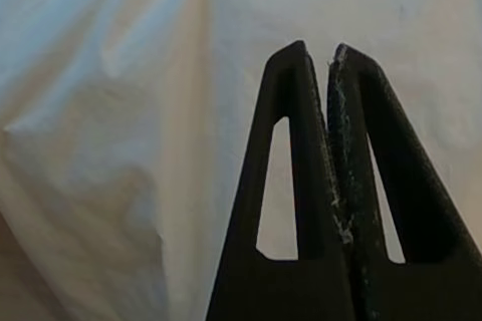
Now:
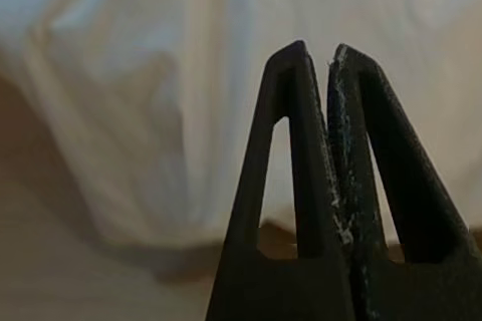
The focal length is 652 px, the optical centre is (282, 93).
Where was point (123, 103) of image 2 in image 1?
[93, 214]
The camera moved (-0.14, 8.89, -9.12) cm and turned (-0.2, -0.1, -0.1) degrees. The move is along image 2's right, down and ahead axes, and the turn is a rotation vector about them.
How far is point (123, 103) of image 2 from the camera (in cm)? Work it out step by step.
Match in image 1: (93, 214)
Lens distortion: small
With the camera's turn undone = (93, 214) rotated by (0.2, 0.1, 0.1) degrees = (94, 211)
Parallax in y = 211 - 103 = 108 px
Pixels from centre = 211 - 93 = 118 px
Depth = (focal length × move down - pixels from centre × move ahead) / parallax = (652 × 8.89 - 118 × (-9.12)) / 108 = (5796.28 - (-1076.16)) / 108 = 6872.44 / 108 = 63.6 cm
